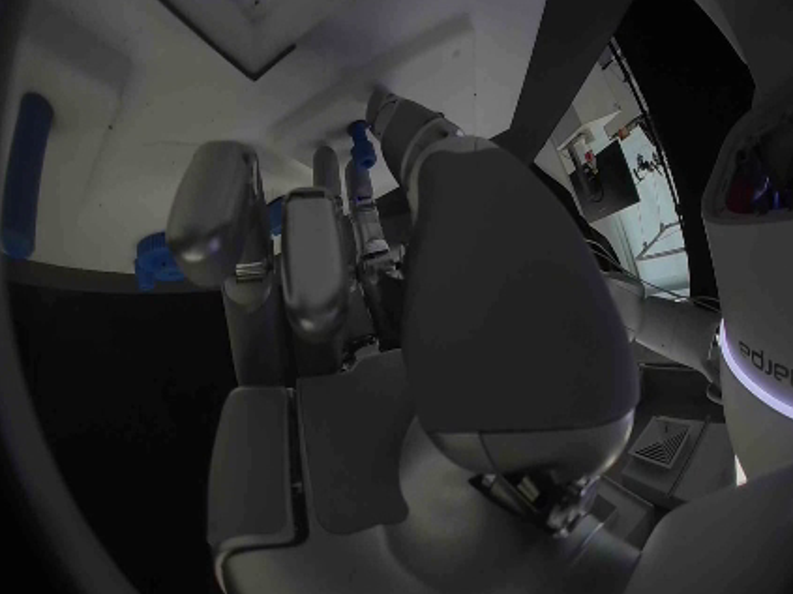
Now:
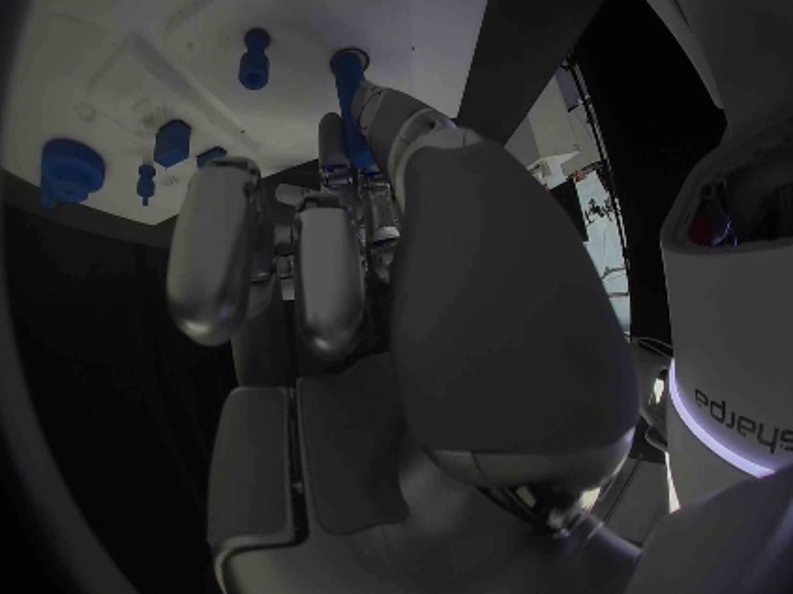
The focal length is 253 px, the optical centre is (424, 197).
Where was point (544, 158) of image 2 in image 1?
[586, 124]
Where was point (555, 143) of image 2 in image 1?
[596, 107]
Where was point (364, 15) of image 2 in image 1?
[441, 88]
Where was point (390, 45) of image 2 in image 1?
[460, 100]
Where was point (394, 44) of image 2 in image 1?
[463, 98]
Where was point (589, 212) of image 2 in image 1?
[638, 169]
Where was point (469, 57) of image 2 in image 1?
[520, 85]
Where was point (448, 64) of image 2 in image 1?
[504, 95]
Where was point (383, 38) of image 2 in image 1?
[455, 98]
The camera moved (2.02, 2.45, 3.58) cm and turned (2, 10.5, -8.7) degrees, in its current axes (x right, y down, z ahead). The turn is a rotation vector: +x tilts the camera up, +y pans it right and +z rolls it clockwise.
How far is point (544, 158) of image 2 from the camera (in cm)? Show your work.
Same point in image 1: (586, 124)
Lens distortion: too large to triangulate
Depth: about 152.8 cm
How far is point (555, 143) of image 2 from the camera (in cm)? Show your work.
Same point in image 1: (596, 107)
Lens distortion: too large to triangulate
Depth: about 155.8 cm
